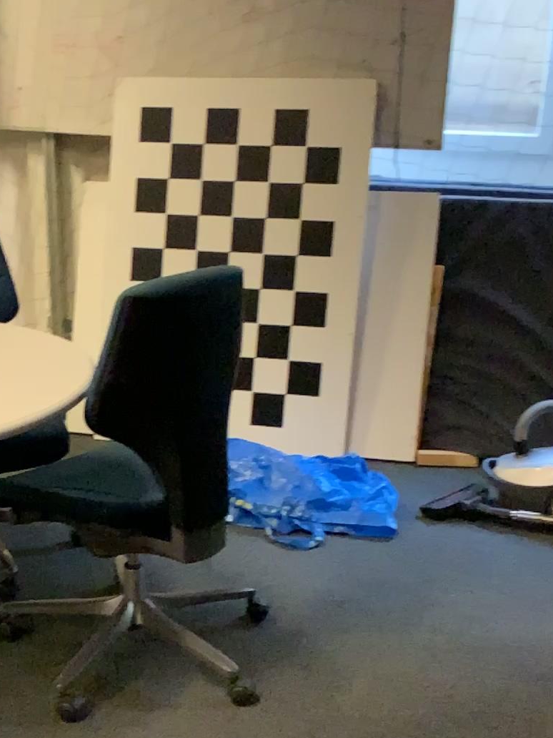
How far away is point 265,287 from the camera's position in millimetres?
3992

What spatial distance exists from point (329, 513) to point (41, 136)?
75.2 inches

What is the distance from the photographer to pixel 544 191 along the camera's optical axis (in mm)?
4076

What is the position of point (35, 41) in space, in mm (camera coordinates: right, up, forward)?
(-884, 1196, 4229)

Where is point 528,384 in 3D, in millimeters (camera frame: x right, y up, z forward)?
(862, -56, 4011)

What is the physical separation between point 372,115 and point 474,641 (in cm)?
185

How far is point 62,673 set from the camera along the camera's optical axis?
2.60 metres

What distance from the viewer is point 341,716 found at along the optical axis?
250 cm

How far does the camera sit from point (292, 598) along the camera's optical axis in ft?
9.95

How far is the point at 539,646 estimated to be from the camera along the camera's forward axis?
2840mm

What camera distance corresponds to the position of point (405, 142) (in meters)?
3.95

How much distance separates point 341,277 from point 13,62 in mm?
1476

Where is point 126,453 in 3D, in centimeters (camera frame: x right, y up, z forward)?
(-35, -20, 265)

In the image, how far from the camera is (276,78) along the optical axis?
4002 mm

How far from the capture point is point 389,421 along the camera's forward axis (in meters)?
4.03
